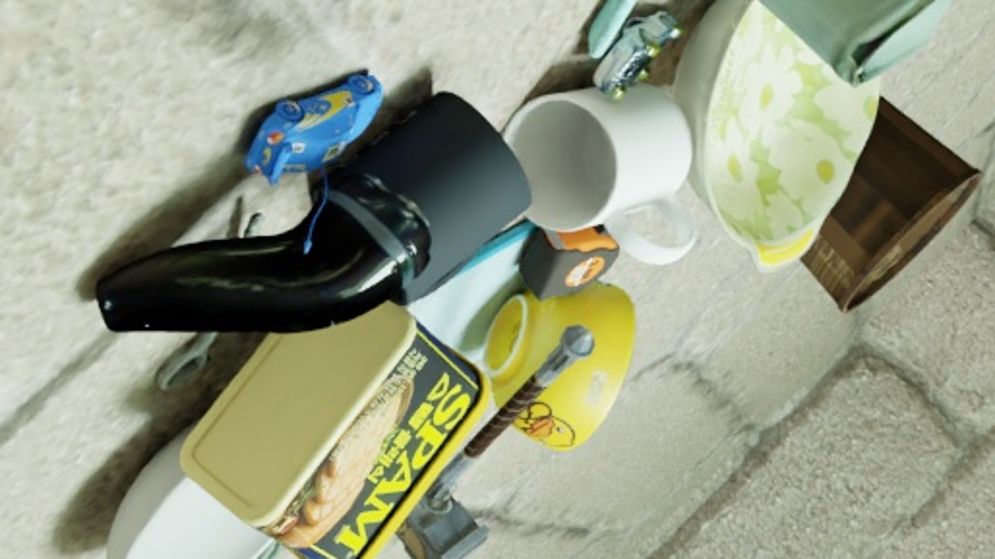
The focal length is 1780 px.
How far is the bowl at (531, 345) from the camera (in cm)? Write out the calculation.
Edge pixels: (563, 296), (563, 451)
Actual span across the line of sight ≈ 10.3 cm
Span in the image = 451 - 296 = 155 px
Distance = focal length * actual span / span in the image = 1780 * 10.3 / 155 = 118.3 cm
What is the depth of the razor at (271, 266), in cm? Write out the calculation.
Edge pixels: (109, 329), (420, 218)
Actual span across the line of sight ≈ 14.1 cm
Span in the image = sqrt((420 - 109)^2 + (329 - 218)^2) = 330 px
Distance = focal length * actual span / span in the image = 1780 * 14.1 / 330 = 76.1 cm
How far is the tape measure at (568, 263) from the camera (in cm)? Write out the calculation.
Edge pixels: (518, 260), (616, 260)
Actual span across the line of sight ≈ 6.3 cm
Span in the image = 616 - 518 = 98 px
Distance = focal length * actual span / span in the image = 1780 * 6.3 / 98 = 114.4 cm
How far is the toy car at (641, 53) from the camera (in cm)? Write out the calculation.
Edge pixels: (669, 11), (599, 91)
Actual span across the line of sight ≈ 5.8 cm
Span in the image = sqrt((669 - 599)^2 + (91 - 11)^2) = 106 px
Distance = focal length * actual span / span in the image = 1780 * 5.8 / 106 = 97.4 cm
